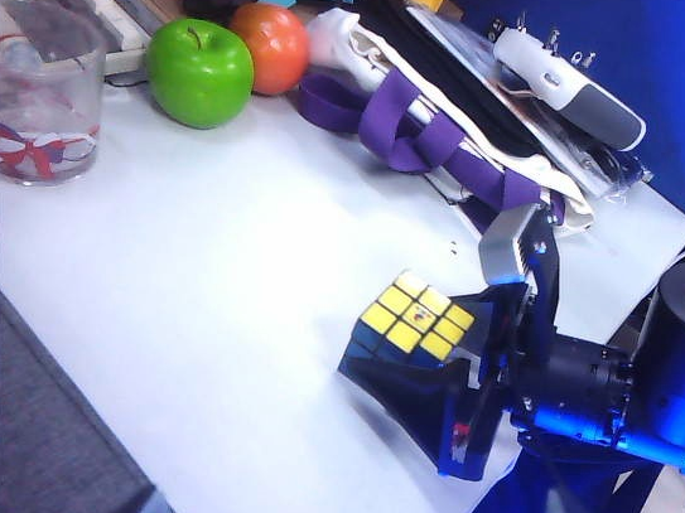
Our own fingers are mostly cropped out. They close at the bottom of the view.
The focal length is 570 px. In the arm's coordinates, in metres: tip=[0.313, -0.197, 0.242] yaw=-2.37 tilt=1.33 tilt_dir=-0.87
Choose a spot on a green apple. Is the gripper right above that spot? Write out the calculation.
Green apple: pixel (201, 71)
Spot straight below the gripper: below the picture
Error right in the picture ~ -0.115 m
Error up in the picture ~ 0.365 m
Picture right, in the arm's axes = (cos(yaw), sin(yaw)) = (cos(-2.37), sin(-2.37)) = (-0.717, -0.697)
Picture up, in the arm's axes = (-sin(yaw), cos(yaw)) = (0.697, -0.717)
Move = error right * picture right + error up * picture up = -0.115 * (-0.717, -0.697) + 0.365 * (0.697, -0.717) = (0.337, -0.182) m
New position = tip + move = (0.313, -0.197) + (0.337, -0.182) = (0.650, -0.379) m
Length of the move = sqrt(0.337**2 + (-0.182)**2) = 0.383 m
Lined up (within 0.02 m)? 0.383 >= 0.02, so no
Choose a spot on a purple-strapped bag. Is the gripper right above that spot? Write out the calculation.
Purple-strapped bag: pixel (424, 125)
Spot straight below the gripper: below the picture
Error right in the picture ~ 0.067 m
Error up in the picture ~ 0.412 m
Picture right, in the arm's axes = (cos(yaw), sin(yaw)) = (cos(-2.37), sin(-2.37)) = (-0.717, -0.697)
Picture up, in the arm's axes = (-sin(yaw), cos(yaw)) = (0.697, -0.717)
Move = error right * picture right + error up * picture up = 0.067 * (-0.717, -0.697) + 0.412 * (0.697, -0.717) = (0.239, -0.342) m
New position = tip + move = (0.313, -0.197) + (0.239, -0.342) = (0.552, -0.539) m
Length of the move = sqrt(0.239**2 + (-0.342)**2) = 0.417 m
Lined up (within 0.02 m)? 0.417 >= 0.02, so no
